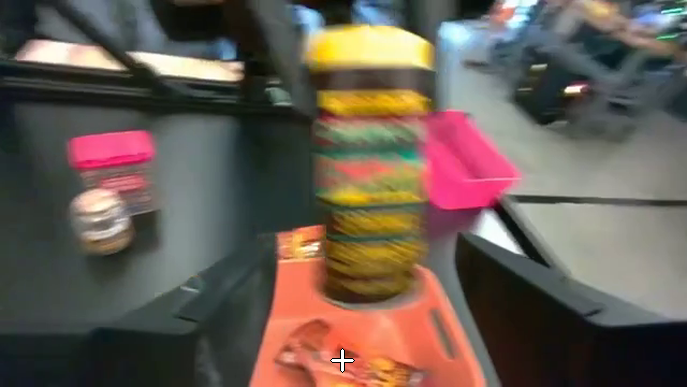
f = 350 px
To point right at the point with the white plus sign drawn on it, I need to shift 1.2 cm to the left and 18.1 cm down.
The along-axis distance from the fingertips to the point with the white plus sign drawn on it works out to 12.8 cm.
